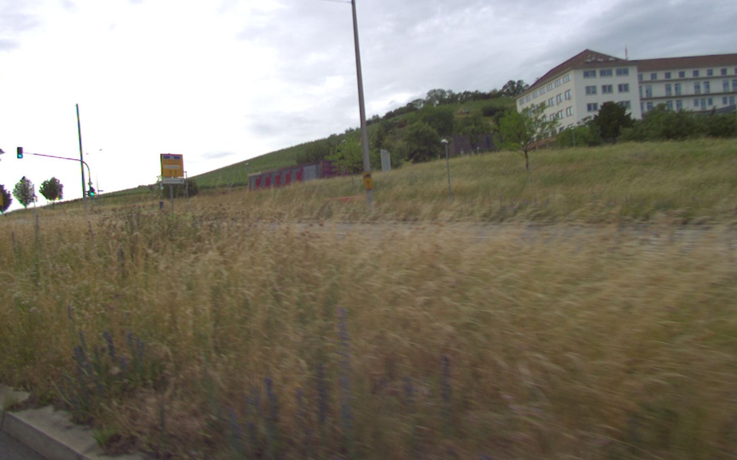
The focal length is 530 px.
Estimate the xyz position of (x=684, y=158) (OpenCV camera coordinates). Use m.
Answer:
(19.23, -4.37, 34.66)

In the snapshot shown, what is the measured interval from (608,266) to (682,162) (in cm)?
3519

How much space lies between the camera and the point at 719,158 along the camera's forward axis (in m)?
34.2

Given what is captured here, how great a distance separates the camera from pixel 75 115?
171ft

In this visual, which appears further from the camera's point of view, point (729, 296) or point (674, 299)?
point (674, 299)

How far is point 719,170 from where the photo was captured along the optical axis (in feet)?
99.1

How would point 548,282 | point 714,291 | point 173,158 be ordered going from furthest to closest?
1. point 173,158
2. point 548,282
3. point 714,291

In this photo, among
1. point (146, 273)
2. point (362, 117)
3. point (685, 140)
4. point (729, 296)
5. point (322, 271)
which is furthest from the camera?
point (685, 140)

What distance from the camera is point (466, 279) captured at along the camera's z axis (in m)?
5.19

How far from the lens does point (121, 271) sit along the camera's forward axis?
20.8 ft

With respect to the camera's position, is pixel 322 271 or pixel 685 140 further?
pixel 685 140

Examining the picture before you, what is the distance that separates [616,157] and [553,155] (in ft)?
19.0

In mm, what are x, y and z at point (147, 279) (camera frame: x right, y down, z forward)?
(-3299, 730, 7586)

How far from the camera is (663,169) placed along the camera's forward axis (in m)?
33.8

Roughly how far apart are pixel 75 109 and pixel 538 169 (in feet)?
149

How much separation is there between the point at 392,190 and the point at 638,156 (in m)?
17.1

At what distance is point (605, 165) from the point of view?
3677 centimetres

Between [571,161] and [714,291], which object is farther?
[571,161]

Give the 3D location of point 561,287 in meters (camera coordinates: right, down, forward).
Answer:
(1.47, 0.43, 4.27)

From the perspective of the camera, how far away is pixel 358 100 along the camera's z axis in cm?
2848

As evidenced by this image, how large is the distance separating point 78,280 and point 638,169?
32876 millimetres

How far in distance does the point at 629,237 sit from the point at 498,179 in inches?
1297

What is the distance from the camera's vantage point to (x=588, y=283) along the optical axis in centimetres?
392
